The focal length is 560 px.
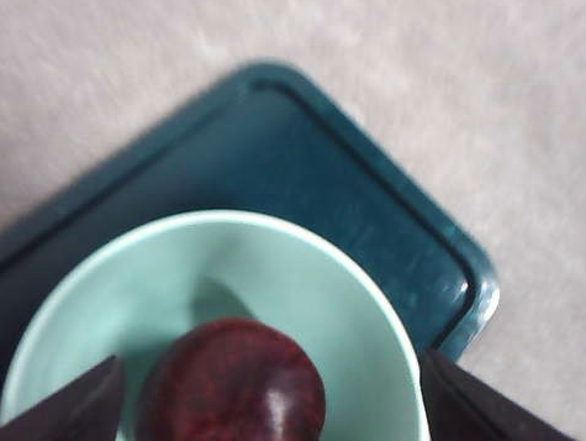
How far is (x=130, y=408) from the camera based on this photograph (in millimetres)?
203

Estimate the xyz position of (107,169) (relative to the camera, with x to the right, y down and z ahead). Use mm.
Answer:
(-77, -21, 233)

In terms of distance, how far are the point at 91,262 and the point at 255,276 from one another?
6.3 centimetres

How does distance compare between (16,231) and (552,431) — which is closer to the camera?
(552,431)

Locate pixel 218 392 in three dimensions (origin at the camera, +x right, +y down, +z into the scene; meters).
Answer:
(-0.021, 0.049, 0.158)

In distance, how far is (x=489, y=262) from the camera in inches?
10.48

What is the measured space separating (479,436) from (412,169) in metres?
0.202

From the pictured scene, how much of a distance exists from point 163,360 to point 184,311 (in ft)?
0.146

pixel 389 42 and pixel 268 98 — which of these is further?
pixel 389 42

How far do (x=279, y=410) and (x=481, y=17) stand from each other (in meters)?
0.276

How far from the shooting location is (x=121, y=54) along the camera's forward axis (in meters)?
0.261

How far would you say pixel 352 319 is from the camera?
195 mm

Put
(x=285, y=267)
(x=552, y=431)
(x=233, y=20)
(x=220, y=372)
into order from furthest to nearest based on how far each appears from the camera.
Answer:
(x=233, y=20), (x=285, y=267), (x=220, y=372), (x=552, y=431)

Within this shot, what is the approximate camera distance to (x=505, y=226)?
286mm

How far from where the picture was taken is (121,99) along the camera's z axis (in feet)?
0.827

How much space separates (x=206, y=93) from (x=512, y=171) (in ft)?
0.539

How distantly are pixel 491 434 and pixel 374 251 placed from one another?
6.65 inches

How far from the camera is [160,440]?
0.514 ft

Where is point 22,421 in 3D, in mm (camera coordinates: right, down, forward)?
(-44, 33, 90)

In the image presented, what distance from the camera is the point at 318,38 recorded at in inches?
11.74

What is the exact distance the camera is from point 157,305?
0.209 metres

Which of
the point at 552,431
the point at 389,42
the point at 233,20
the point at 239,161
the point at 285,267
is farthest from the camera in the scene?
the point at 389,42
